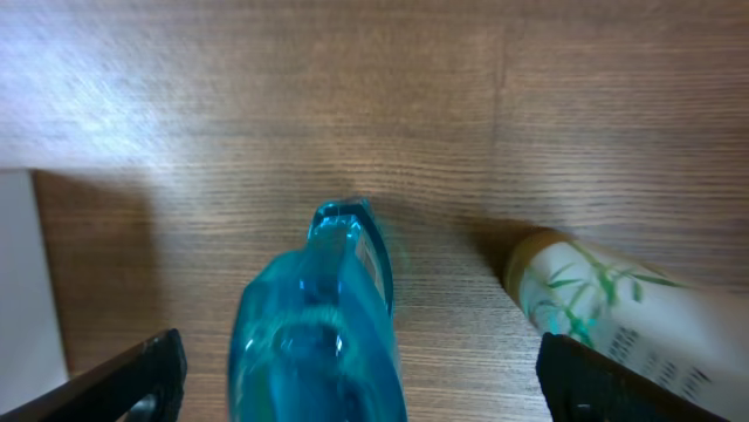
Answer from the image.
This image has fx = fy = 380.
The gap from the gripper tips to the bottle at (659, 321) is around 3 inches.
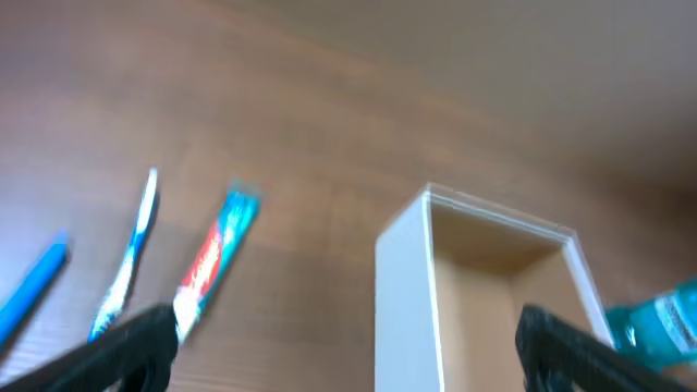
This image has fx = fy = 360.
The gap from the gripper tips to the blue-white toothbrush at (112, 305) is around 10 inches.
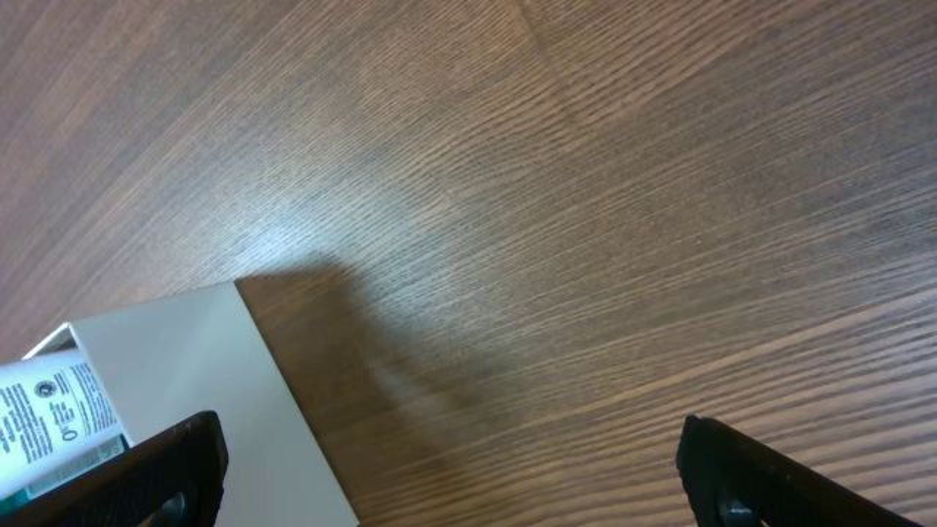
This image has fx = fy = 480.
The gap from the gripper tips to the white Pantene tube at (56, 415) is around 10 inches.
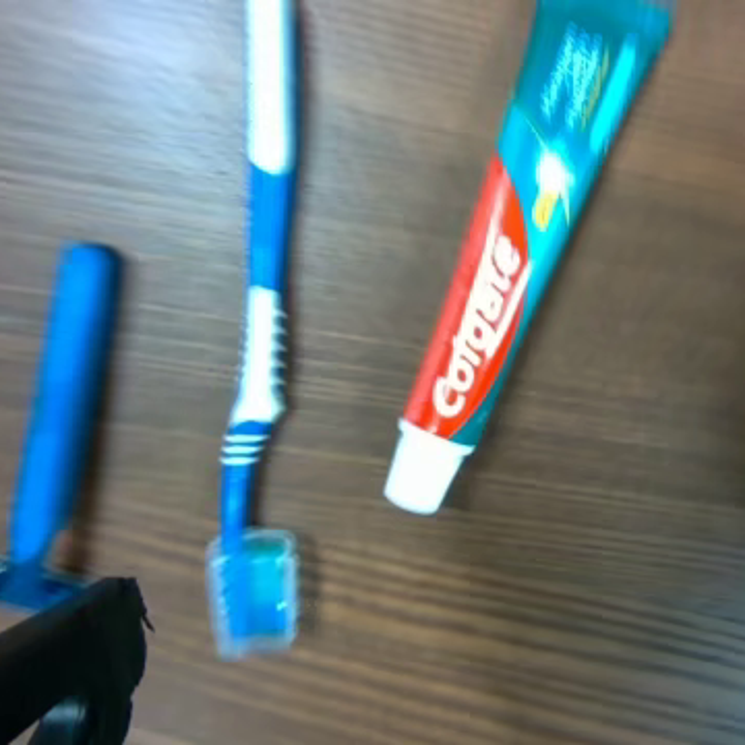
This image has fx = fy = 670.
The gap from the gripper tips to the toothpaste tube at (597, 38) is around 6 inches.
